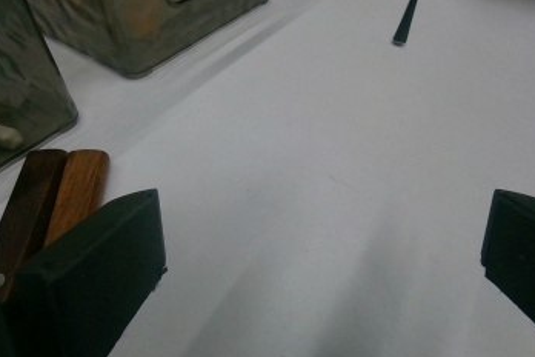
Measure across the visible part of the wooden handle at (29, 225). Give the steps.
Actual size ≈ 1.7 cm
Edges: (4, 215), (45, 232)
Size in pixels = √((45 − 4)² + (232 − 215)²) = 44 px
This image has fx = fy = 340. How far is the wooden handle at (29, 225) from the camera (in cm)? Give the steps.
Depth = focal length × actual size ÷ size in pixels = 340 × 1.7 ÷ 44 = 13.1 cm
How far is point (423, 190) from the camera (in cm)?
17.1
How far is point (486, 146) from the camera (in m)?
0.198
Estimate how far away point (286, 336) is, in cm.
12.1
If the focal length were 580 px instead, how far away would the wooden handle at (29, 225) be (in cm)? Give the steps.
Depth = focal length × actual size ÷ size in pixels = 580 × 1.7 ÷ 44 = 22.4 cm
